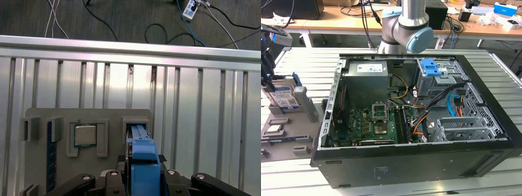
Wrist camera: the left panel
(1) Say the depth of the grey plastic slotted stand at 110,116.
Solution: approx. 263 mm
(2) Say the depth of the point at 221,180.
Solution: approx. 275 mm
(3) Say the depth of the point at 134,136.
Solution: approx. 167 mm
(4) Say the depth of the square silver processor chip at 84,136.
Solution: approx. 253 mm
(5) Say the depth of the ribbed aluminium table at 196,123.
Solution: approx. 278 mm
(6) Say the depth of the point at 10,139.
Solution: approx. 270 mm
